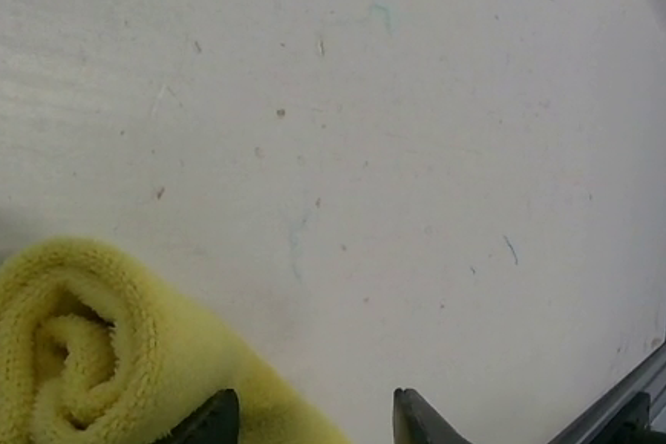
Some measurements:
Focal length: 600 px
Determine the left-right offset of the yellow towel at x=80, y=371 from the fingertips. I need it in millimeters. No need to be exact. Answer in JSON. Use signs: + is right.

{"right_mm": -43}

